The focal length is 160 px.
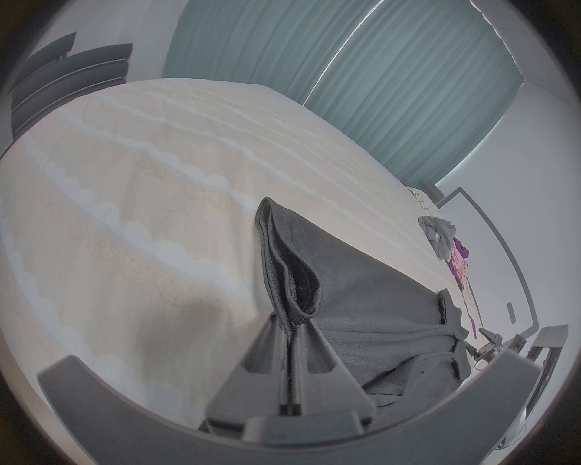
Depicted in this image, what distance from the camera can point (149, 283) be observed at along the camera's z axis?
6.9 centimetres

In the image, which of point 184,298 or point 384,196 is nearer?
point 184,298

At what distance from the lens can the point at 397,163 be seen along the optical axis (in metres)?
1.388

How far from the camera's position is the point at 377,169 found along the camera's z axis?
747 millimetres

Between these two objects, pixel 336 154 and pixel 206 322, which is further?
pixel 336 154

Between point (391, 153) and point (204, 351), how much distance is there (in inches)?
73.89

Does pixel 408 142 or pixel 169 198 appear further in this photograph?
pixel 408 142

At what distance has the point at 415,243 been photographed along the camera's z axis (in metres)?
0.370

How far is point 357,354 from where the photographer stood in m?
0.104

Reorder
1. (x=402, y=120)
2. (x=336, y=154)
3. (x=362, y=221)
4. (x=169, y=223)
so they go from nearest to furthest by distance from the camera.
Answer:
(x=169, y=223) → (x=362, y=221) → (x=336, y=154) → (x=402, y=120)

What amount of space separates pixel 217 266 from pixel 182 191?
0.072 m

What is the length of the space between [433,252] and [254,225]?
68.4cm

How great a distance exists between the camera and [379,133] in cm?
121.7

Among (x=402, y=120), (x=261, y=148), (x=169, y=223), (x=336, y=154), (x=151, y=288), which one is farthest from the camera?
(x=402, y=120)

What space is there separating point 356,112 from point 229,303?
166.4 cm

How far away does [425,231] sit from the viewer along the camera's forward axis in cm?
55.2

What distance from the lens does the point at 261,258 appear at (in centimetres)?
11.5

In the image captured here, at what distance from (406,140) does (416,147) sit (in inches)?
5.61

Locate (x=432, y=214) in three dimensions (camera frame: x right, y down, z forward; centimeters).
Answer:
(111.3, -14.3, 95.7)

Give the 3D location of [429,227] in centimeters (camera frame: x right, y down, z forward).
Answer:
(61.8, -2.4, 55.2)

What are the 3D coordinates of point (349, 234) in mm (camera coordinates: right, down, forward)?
(79, 2, 203)

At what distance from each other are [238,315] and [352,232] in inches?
7.12

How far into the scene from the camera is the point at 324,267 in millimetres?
139
